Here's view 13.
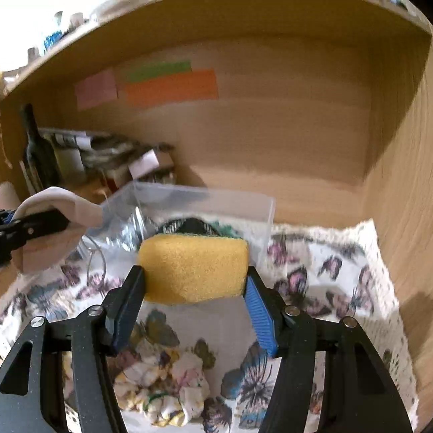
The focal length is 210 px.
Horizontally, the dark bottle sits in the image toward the left.
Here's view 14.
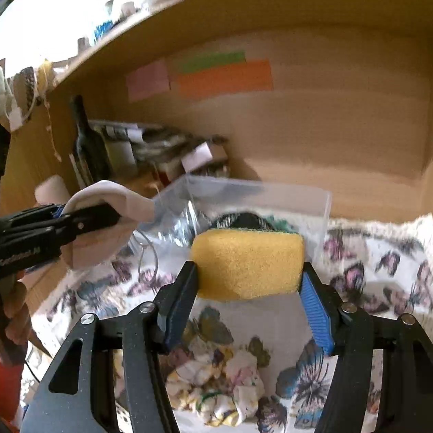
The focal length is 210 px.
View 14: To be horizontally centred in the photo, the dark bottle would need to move right.
